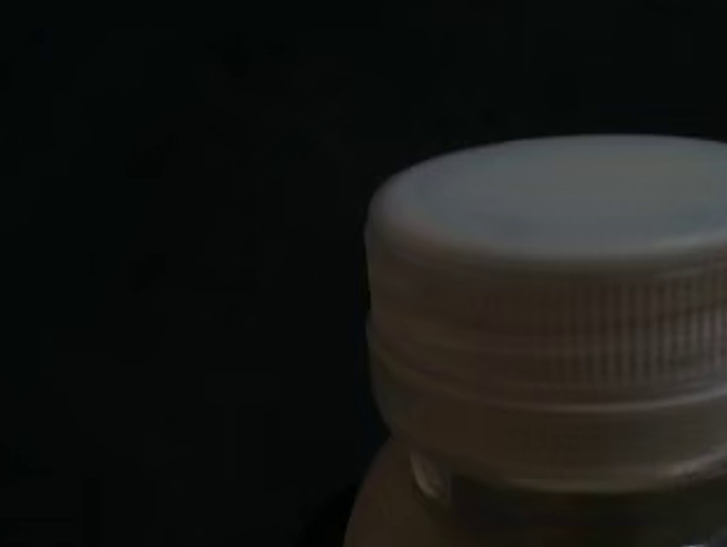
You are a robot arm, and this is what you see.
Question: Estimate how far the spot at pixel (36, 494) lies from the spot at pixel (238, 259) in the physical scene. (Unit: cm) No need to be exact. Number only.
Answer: 14

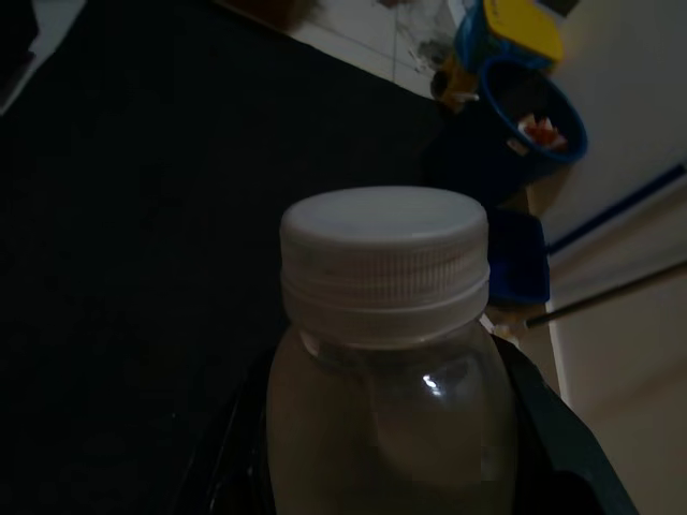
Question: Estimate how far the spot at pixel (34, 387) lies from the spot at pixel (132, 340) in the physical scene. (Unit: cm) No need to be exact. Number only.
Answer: 7

